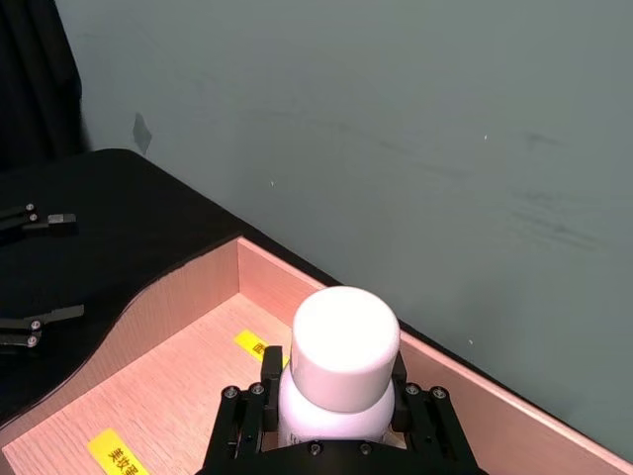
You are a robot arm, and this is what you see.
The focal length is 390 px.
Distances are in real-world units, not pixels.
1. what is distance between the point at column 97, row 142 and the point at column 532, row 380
922 millimeters.
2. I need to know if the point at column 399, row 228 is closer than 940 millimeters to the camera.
Yes.
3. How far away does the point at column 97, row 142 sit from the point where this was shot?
866 millimeters.
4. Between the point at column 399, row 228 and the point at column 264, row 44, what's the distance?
244 millimeters.
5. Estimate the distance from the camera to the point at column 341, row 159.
410 millimeters.
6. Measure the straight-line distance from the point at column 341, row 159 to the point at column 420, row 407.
311 millimeters.
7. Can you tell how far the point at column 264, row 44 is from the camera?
418 millimeters.
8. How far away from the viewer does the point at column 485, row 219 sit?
330 millimeters.
